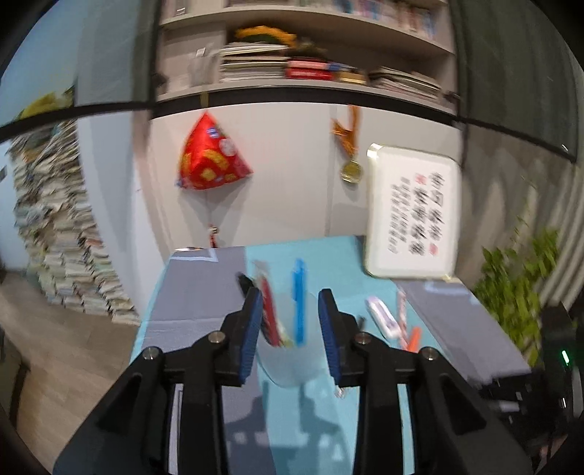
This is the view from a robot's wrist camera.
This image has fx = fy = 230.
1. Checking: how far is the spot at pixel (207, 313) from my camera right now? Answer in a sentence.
Seen from the camera, the spot at pixel (207, 313) lies at a depth of 12.2 inches.
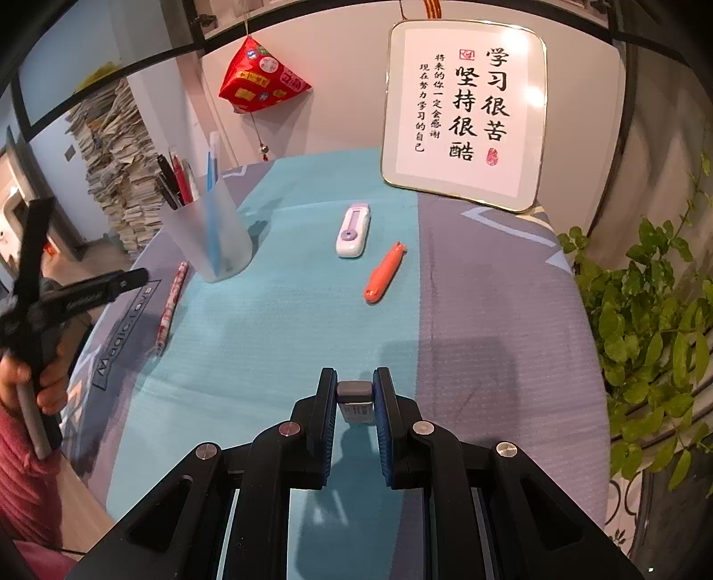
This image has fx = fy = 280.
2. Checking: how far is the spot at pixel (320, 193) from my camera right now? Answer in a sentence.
Seen from the camera, the spot at pixel (320, 193) lies at a depth of 13.4 inches.
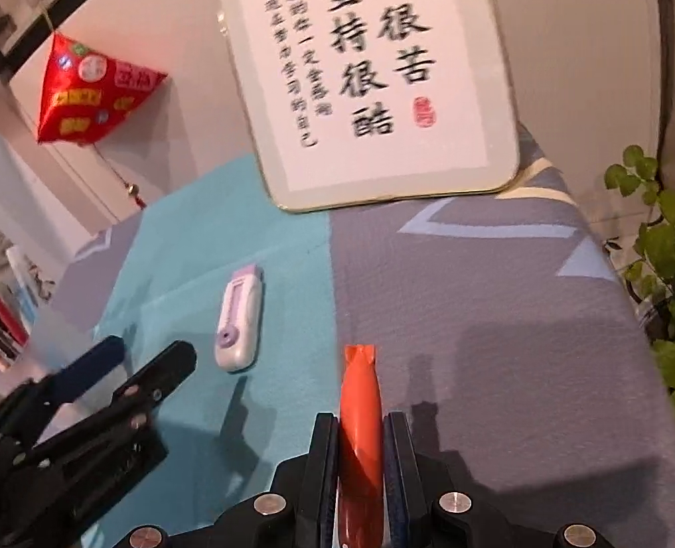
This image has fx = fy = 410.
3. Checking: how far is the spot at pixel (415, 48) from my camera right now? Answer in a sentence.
Seen from the camera, the spot at pixel (415, 48) lies at a depth of 8.9 inches.
